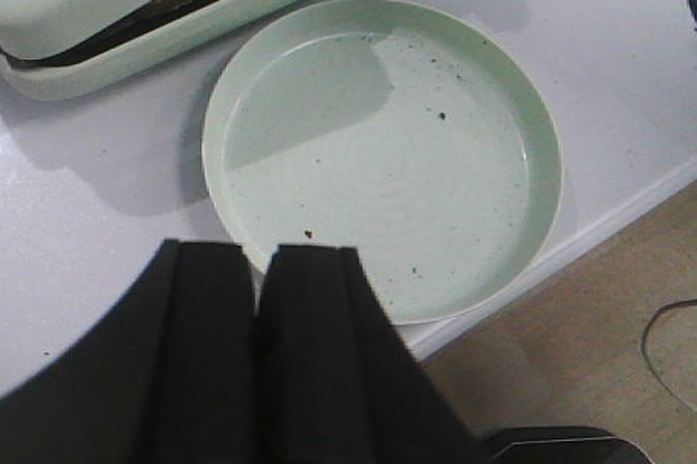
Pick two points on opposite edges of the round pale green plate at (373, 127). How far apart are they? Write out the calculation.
Physical size ~ 18.4 cm
Edges: (214, 89), (552, 218)
Size in the image = sqrt((552 - 214)**2 + (218 - 89)**2) = 362 px
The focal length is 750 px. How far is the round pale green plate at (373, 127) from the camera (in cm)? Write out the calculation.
Depth = focal length * physical size / size in the image = 750 * 18.4 / 362 = 38.1 cm
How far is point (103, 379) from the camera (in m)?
0.076
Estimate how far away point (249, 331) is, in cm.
9.1
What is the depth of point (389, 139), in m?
0.404
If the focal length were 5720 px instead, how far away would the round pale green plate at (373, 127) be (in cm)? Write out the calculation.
Depth = focal length * physical size / size in the image = 5720 * 18.4 / 362 = 290.7 cm
